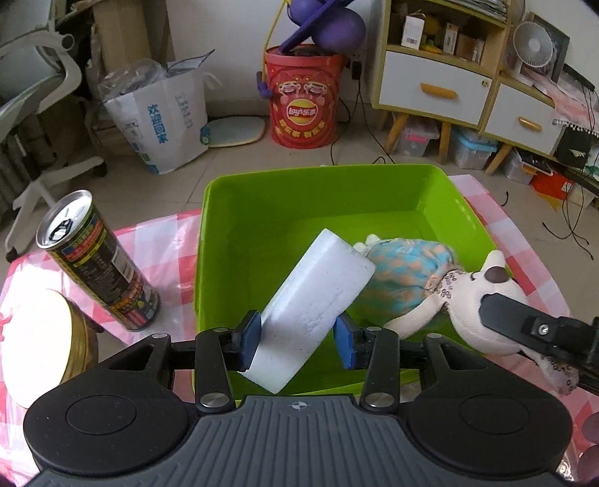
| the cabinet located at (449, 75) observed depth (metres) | 0.61 |
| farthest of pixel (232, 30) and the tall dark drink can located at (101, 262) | pixel (232, 30) |
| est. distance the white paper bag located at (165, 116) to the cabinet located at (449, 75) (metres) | 0.88 |
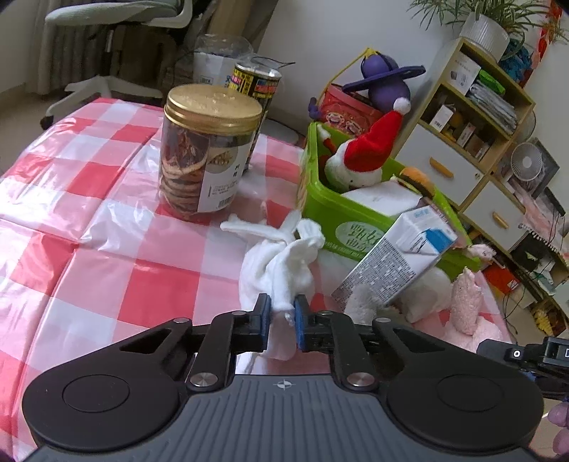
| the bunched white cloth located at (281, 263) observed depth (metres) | 0.14 |
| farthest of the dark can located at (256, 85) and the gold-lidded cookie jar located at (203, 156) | dark can |
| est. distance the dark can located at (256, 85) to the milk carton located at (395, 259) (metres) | 0.21 |
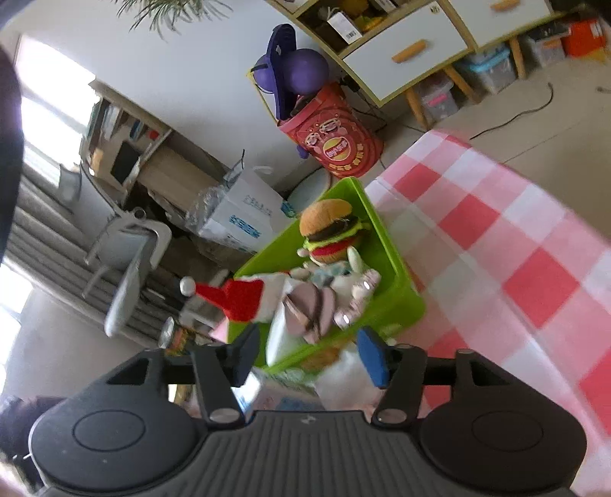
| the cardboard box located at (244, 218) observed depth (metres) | 1.10 |
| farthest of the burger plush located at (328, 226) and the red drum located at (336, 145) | red drum |
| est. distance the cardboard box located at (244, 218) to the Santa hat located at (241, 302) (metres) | 0.83 |
